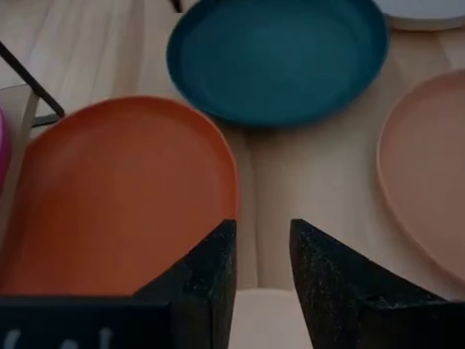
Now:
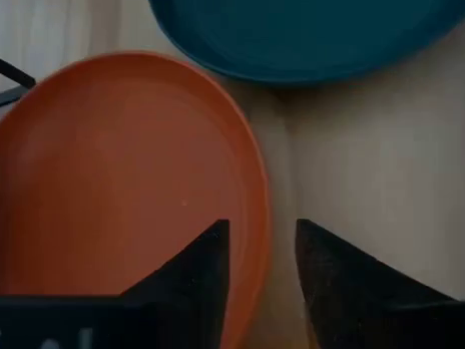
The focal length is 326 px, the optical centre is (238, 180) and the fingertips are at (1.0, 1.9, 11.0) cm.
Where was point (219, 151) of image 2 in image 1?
[206, 166]
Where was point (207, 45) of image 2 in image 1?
[203, 96]
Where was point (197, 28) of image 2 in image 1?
[197, 84]
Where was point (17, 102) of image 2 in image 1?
[54, 124]
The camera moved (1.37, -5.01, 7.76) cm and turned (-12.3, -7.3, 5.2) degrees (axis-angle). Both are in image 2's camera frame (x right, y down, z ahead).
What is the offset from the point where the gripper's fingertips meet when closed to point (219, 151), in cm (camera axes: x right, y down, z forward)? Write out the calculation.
Match in image 1: (206, 166)
Lens distortion: small
Corrected for the turn = (206, 166) rotated by (12.3, 7.3, -5.2) degrees = (243, 96)
Parallax in y = 96 - 151 = -55 px
Pixels from centre = 96 - 180 = -84 px
Depth = (focal length * move down - pixels from centre * move ahead) / parallax = (326 * (-5.01) - (-84) * 7.76) / (-55) = (-1633.26 - (-651.84)) / (-55) = -981.42 / (-55) = 17.8 cm
Right of the camera = (x - centre x) * depth / focal length = (219 - 238) * 17.8 / 326 = -1.0 cm
Down from the camera = (y - centre y) * depth / focal length = (151 - 180) * 17.8 / 326 = -1.6 cm
Offset = (right, down, depth) - fingertips = (-1.0, -1.6, 17.8) - (1.0, 1.9, 11.0) = (-2.0, -3.5, 6.8) cm
If I closed now, would that point be between the fingertips? no
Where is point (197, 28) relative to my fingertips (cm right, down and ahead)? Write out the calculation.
Match in image 1: (197, 84)
Lens distortion: small
Corrected for the turn = (197, 84) rotated by (12.3, 7.3, -5.2) degrees = (224, 6)
Parallax in x = 224 - 197 = 27 px
Pixels from centre = 224 - 238 = -14 px
Depth = (focal length * move right - pixels from centre * move ahead) / parallax = (326 * 1.37 - (-14) * 7.76) / 27 = (446.62 - (-108.64)) / 27 = 555.26 / 27 = 20.6 cm
Right of the camera = (x - centre x) * depth / focal length = (197 - 238) * 20.6 / 326 = -2.6 cm
Down from the camera = (y - centre y) * depth / focal length = (28 - 180) * 20.6 / 326 = -9.6 cm
Offset = (right, down, depth) - fingertips = (-2.6, -9.6, 20.6) - (1.0, 1.9, 11.0) = (-3.6, -11.5, 9.6) cm
If I closed now, would that point be between the fingertips? no
